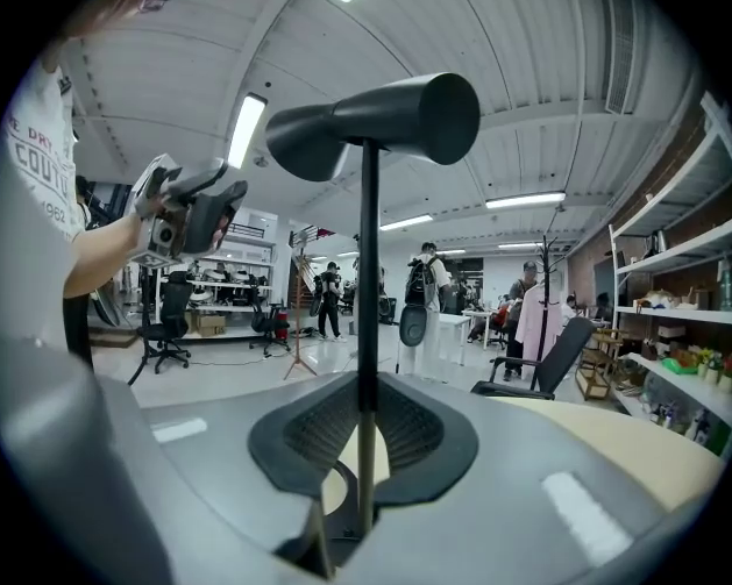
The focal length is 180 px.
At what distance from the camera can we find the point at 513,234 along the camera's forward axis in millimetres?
3946

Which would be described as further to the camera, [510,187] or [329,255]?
[329,255]

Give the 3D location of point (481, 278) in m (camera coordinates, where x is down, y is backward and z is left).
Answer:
(-0.420, -4.821, -3.574)

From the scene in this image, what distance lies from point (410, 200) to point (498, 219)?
2.26 m

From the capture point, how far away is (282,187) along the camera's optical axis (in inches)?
115.40

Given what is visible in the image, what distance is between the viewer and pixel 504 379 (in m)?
1.90

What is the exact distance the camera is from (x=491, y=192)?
2.43 meters

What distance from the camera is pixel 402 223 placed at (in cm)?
343.7

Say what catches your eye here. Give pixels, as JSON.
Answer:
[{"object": "stem", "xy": [369, 284]}]

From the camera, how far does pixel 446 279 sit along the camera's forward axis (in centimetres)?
177.4

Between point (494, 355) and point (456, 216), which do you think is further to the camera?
point (456, 216)

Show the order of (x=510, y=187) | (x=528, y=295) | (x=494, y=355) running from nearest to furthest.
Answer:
1. (x=528, y=295)
2. (x=510, y=187)
3. (x=494, y=355)

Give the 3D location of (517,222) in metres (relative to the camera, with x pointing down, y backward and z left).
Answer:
(-1.692, -3.269, -3.695)

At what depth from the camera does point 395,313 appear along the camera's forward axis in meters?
5.02

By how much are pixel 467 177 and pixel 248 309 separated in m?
4.33

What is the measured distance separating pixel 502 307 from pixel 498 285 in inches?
85.29

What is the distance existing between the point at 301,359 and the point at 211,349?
1.58 meters

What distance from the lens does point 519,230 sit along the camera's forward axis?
366.0 centimetres
